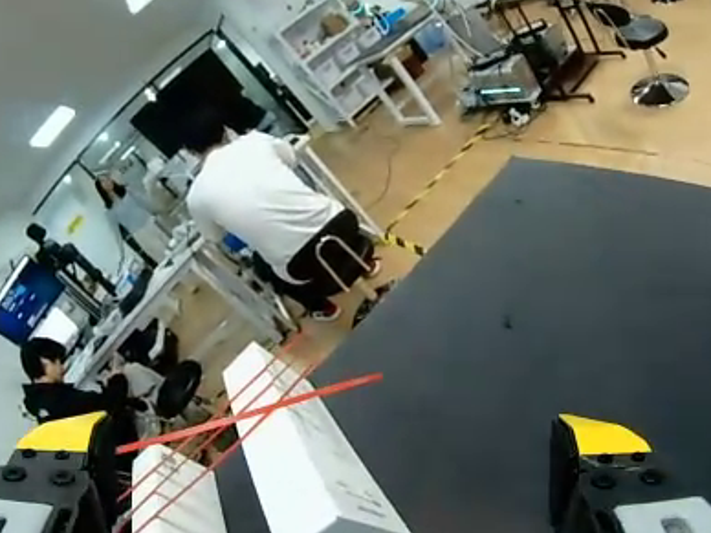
Depth to the surface at (352,178), please. 3.24 m
Between the surface at (228,288) and the white blocks seen at (316,475), what's the distance? 1.82 m
